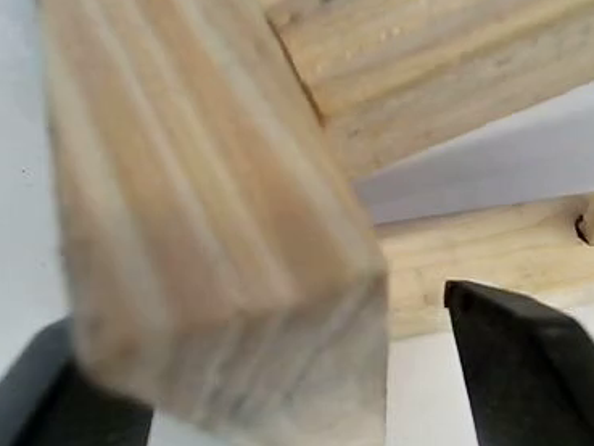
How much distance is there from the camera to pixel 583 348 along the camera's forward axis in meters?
0.064

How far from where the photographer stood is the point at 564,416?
0.193ft

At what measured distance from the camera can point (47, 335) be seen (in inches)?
2.93

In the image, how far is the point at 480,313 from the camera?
8.5cm

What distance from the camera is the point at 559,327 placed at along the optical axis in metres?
0.067

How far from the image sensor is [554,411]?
0.199ft
